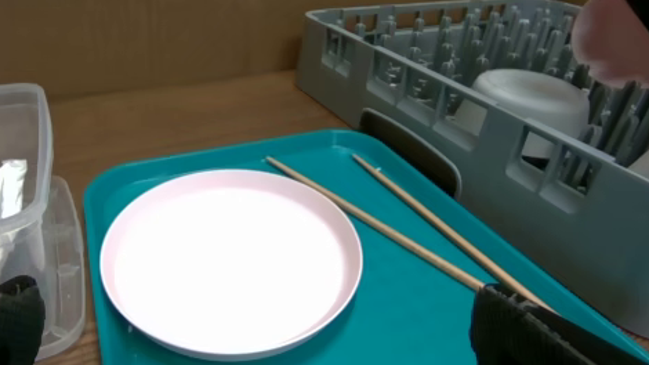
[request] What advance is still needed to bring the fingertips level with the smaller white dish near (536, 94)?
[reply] 319 millimetres.
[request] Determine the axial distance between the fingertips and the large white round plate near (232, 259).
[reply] 193 millimetres.
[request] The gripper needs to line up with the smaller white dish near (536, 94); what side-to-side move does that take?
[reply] Right 255 millimetres.
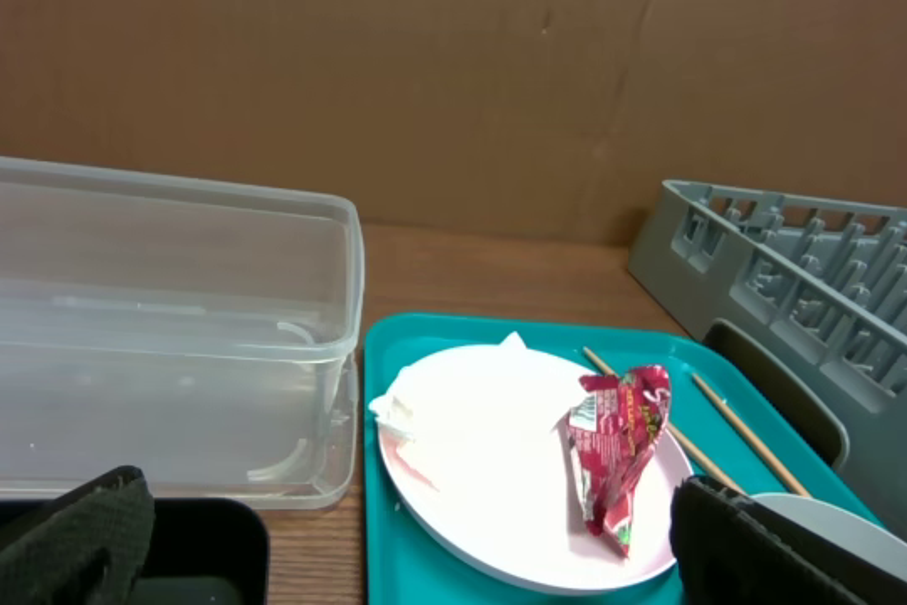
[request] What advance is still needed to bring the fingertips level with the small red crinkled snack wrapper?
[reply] 200 millimetres.
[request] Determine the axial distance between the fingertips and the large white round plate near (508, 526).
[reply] 135 millimetres.
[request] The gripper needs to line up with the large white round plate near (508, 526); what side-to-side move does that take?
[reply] Right 49 millimetres.
